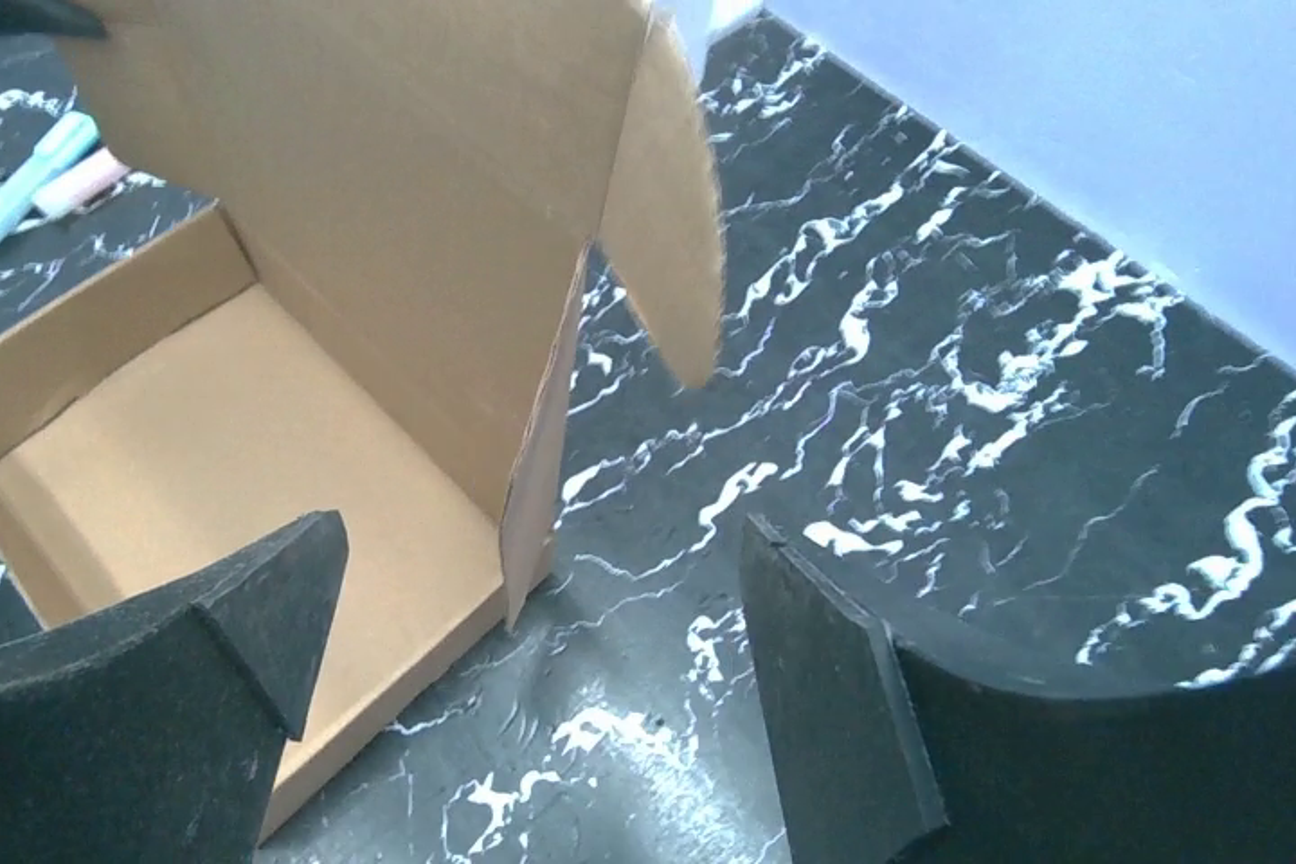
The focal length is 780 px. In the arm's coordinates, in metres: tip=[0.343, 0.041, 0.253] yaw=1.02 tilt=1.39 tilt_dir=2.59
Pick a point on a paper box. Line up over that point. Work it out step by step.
Paper box: at (314, 359)
Where the gripper would land: (566, 740)
Error right in the image ≈ -0.144 m
Error up in the image ≈ 0.210 m
Image right, in the arm's axes = (cos(yaw), sin(yaw)) = (cos(1.02), sin(1.02)) = (0.523, 0.852)
Image up, in the arm's axes = (-sin(yaw), cos(yaw)) = (-0.852, 0.523)
Move = error right · image right + error up · image up = -0.144 · (0.523, 0.852) + 0.210 · (-0.852, 0.523) = (-0.254, -0.013) m
New position = tip + move = (0.343, 0.041) + (-0.254, -0.013) = (0.089, 0.028) m
Distance to move = √((-0.254)² + (-0.013)²) = 0.254 m
Lined up already (within 0.02 m)? 0.254 ≥ 0.02, so no
